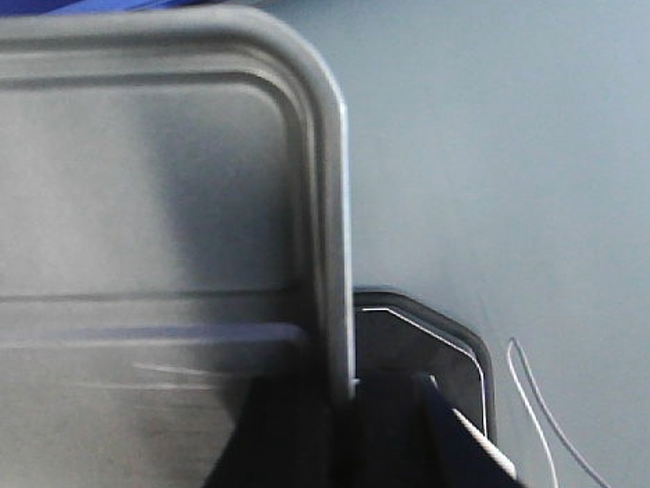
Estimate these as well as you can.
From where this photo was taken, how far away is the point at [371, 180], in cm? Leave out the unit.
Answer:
106.1
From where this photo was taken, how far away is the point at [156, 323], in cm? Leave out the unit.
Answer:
12.1
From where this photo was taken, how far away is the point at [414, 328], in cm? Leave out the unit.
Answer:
115.2
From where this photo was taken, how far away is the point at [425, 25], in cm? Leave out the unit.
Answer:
92.6
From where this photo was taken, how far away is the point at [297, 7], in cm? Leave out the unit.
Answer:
125.9
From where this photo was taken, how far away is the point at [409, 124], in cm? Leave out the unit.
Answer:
96.5
